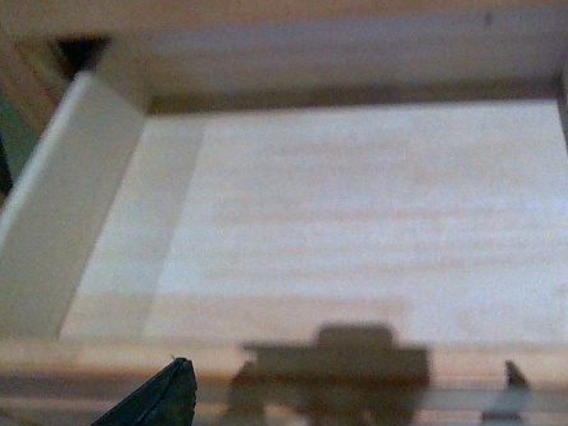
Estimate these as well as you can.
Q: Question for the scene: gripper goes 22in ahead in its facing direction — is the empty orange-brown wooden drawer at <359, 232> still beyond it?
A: No
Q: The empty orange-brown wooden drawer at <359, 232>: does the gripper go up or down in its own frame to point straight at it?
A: Down
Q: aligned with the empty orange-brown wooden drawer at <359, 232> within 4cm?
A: No
